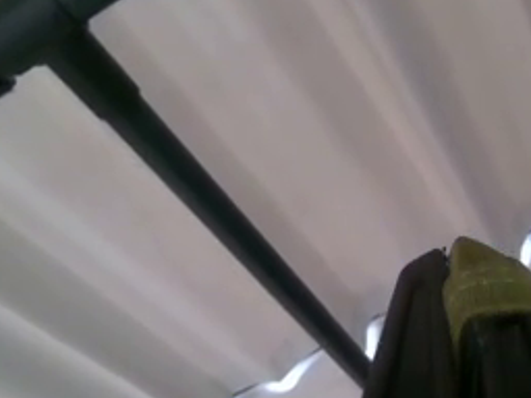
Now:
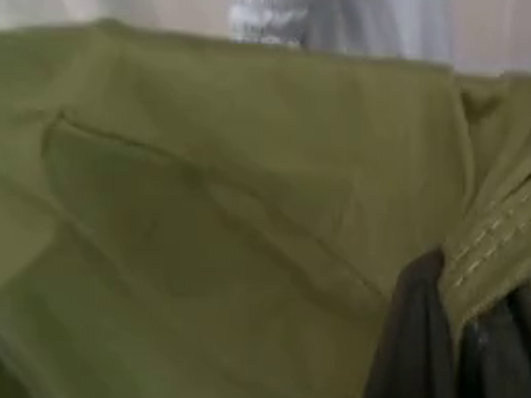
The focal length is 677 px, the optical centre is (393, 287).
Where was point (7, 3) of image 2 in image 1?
[320, 102]
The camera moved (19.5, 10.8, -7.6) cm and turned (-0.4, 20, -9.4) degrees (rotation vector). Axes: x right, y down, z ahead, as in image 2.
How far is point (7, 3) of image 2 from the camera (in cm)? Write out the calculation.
Match in image 1: (320, 102)
Lens distortion: too large to triangulate
Depth: about 111.1 cm
